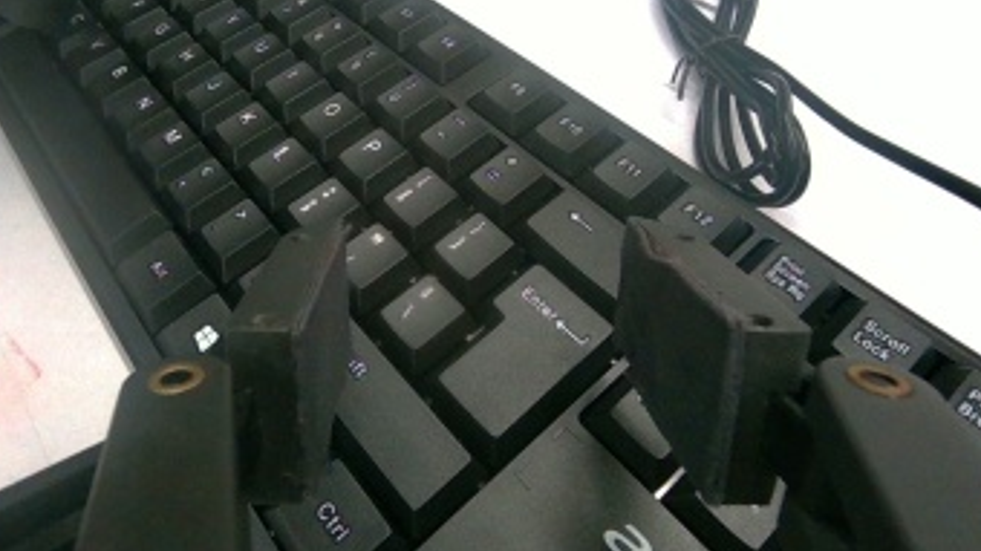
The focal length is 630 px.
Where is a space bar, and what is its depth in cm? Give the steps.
Location: (108, 197)
Opposite edges: (47, 158), (97, 124)
Span in the image = sqrt((97 - 47)^2 + (158 - 124)^2) = 60 px
Physical span ≈ 1.6 cm
Depth = focal length * physical span / span in the image = 630 * 1.6 / 60 = 16.8 cm
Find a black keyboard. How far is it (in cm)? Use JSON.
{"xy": [261, 96], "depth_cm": 17.9}
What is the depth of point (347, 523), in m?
0.11
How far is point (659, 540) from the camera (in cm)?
10.5
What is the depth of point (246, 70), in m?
0.18
